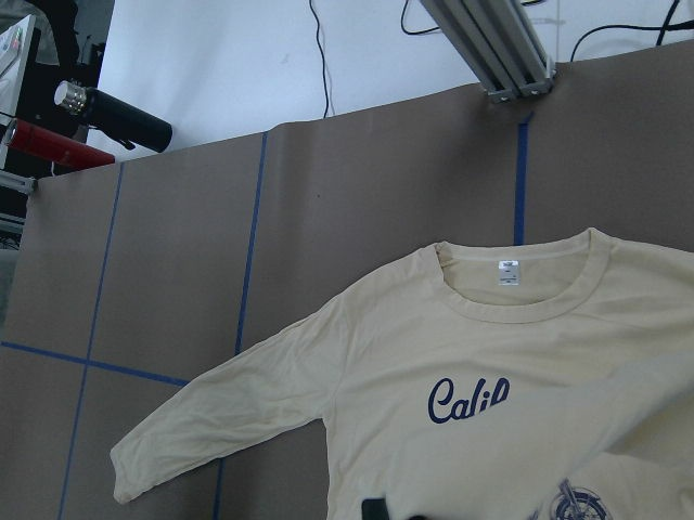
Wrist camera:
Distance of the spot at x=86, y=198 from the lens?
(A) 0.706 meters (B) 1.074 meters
(B) 1.074 meters
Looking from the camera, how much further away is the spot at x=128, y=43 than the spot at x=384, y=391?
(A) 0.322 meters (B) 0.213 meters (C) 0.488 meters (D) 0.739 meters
(D) 0.739 meters
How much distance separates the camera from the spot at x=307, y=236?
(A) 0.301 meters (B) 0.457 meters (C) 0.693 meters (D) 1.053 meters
(C) 0.693 meters
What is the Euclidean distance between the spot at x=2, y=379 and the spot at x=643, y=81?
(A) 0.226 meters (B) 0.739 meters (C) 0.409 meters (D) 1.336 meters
(D) 1.336 meters
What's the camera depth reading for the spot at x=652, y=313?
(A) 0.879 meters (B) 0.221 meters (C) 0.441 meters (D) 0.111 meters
(C) 0.441 meters
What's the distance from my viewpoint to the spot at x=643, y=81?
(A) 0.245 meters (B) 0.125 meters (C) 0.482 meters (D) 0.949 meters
(C) 0.482 meters
